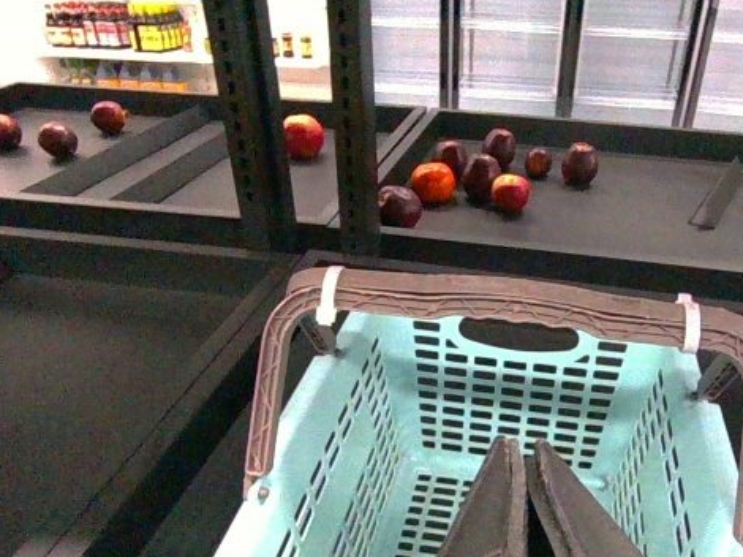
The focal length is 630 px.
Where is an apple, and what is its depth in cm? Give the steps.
Location: (482, 170)
Edges: (471, 200), (489, 156)
Span in pixels = sqrt((489 - 471)^2 + (200 - 156)^2) = 48 px
True span ≈ 9.8 cm
Distance = focal length * true span / span in pixels = 630 * 9.8 / 48 = 128.6 cm
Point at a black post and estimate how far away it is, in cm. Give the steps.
Location: (356, 181)
Edges: (332, 97), (373, 95)
Span in pixels = sqrt((373 - 332)^2 + (97 - 95)^2) = 41 px
True span ≈ 5.1 cm
Distance = focal length * true span / span in pixels = 630 * 5.1 / 41 = 78.4 cm
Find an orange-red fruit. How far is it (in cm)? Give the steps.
Location: (433, 181)
Edges: (410, 182), (456, 182)
Span in pixels = 456 - 410 = 46 px
True span ≈ 9.3 cm
Distance = focal length * true span / span in pixels = 630 * 9.3 / 46 = 127.4 cm
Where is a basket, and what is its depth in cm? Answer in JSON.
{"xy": [359, 475], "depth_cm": 50.3}
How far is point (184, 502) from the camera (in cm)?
58.2
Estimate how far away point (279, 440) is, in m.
0.37
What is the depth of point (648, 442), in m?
0.52
